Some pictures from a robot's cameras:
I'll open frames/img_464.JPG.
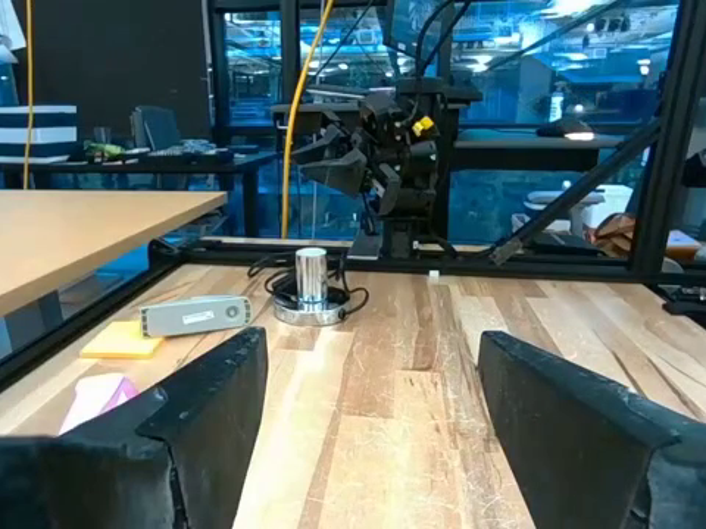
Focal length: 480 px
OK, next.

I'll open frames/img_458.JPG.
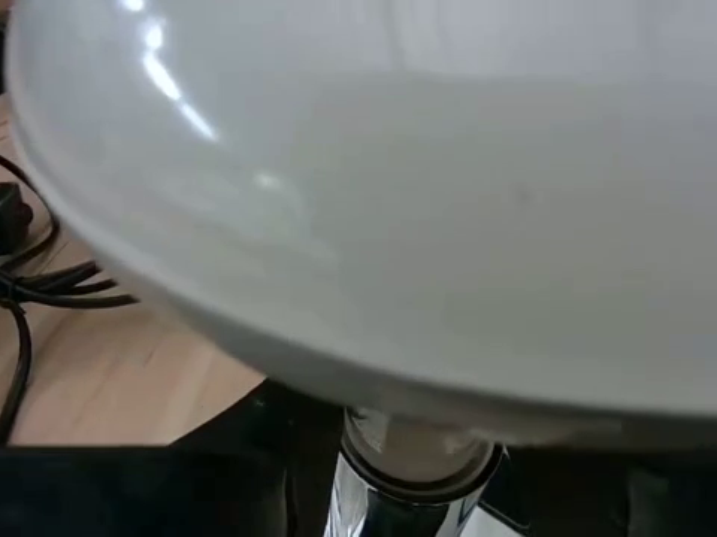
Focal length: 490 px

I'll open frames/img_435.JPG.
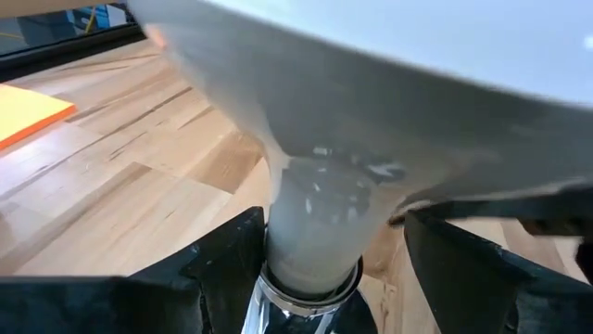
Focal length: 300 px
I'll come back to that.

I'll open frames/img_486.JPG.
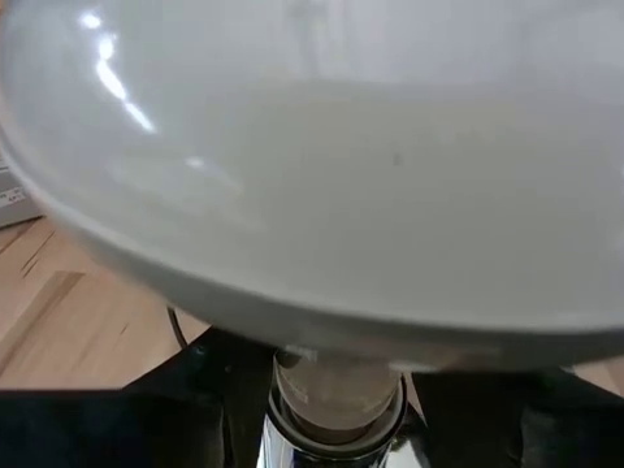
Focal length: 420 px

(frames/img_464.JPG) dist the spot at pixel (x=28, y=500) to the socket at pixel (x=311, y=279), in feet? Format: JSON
{"result_ft": 1.8}
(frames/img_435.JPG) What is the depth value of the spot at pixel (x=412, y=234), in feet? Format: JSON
{"result_ft": 0.3}
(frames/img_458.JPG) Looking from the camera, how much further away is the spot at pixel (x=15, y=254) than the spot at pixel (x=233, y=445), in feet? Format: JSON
{"result_ft": 0.6}
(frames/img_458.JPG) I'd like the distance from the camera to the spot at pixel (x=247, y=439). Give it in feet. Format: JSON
{"result_ft": 0.2}
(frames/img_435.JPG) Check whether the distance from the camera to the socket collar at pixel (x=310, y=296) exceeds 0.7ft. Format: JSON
{"result": false}
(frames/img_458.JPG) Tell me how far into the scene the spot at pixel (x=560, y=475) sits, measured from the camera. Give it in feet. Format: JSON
{"result_ft": 0.2}
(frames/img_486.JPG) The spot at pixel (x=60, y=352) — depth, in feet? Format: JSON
{"result_ft": 0.6}
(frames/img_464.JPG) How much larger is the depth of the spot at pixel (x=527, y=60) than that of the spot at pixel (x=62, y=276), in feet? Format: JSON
{"result_ft": 6.0}
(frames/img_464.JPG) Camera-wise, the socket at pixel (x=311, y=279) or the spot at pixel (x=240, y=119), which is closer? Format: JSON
{"result": "socket at pixel (x=311, y=279)"}
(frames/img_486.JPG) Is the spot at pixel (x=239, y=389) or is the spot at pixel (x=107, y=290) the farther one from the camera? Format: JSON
{"result": "spot at pixel (x=107, y=290)"}
